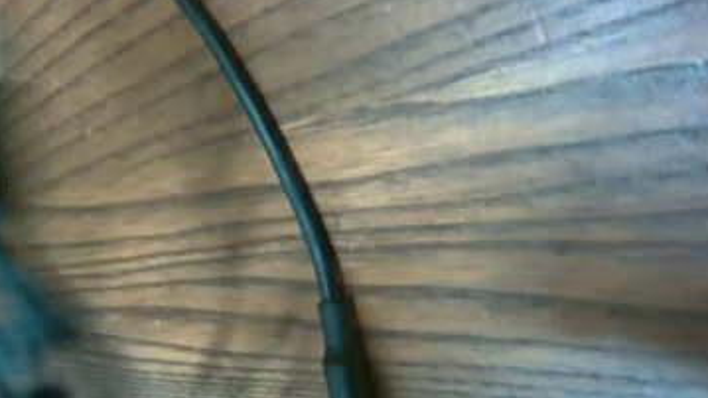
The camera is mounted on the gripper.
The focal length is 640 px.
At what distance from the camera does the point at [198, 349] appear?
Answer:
166 millimeters
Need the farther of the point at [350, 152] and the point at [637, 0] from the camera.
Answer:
the point at [350, 152]
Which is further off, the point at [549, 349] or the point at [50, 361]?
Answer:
the point at [50, 361]
